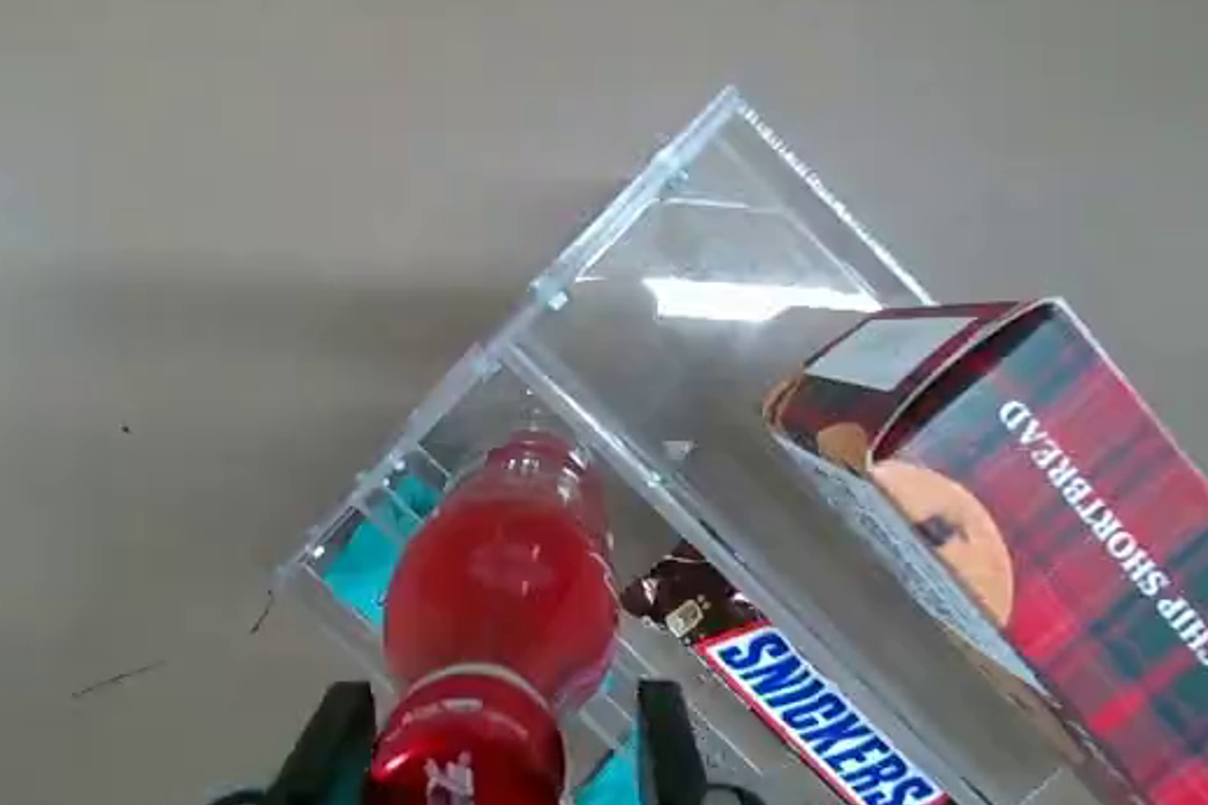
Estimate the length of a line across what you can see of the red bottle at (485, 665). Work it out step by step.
Physical size ≈ 4.1 cm
Edges: (386, 640), (592, 692)
Apparent size = √((592 − 386)² + (692 − 640)²) = 212 px
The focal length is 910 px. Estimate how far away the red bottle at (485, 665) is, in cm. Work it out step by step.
Distance from the camera = focal length × physical size / apparent size = 910 × 4.1 / 212 = 17.6 cm
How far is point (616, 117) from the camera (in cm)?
36.8
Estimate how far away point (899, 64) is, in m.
0.365
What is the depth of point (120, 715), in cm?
40.0
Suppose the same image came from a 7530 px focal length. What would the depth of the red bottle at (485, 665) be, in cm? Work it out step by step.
Distance from the camera = focal length × physical size / apparent size = 7530 × 4.1 / 212 = 145.6 cm
